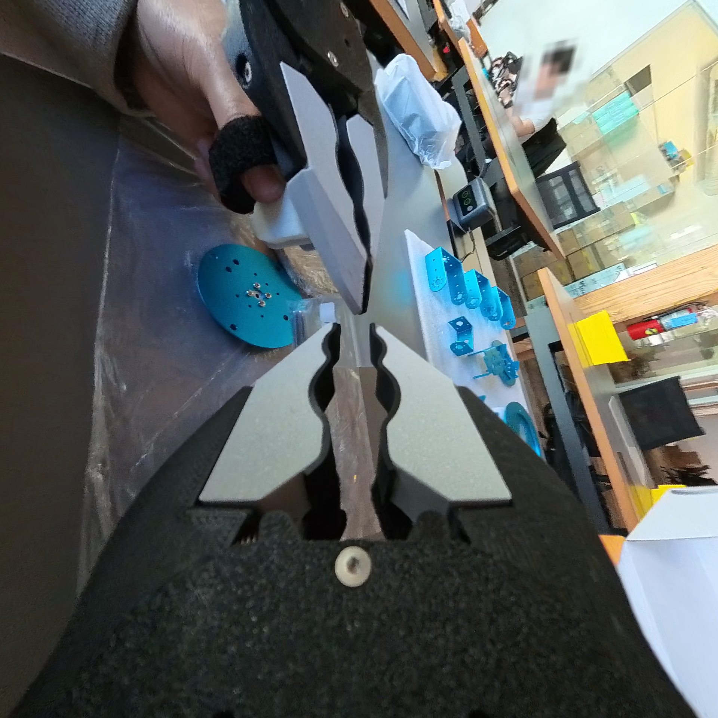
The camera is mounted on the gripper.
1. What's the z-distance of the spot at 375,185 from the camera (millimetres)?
~158 millimetres
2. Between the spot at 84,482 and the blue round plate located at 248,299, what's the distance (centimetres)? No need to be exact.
~13 centimetres
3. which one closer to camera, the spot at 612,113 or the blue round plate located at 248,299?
the blue round plate located at 248,299
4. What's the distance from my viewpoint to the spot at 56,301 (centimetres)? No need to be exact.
~14 centimetres
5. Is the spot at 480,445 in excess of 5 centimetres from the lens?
yes
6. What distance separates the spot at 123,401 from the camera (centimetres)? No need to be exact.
~14 centimetres
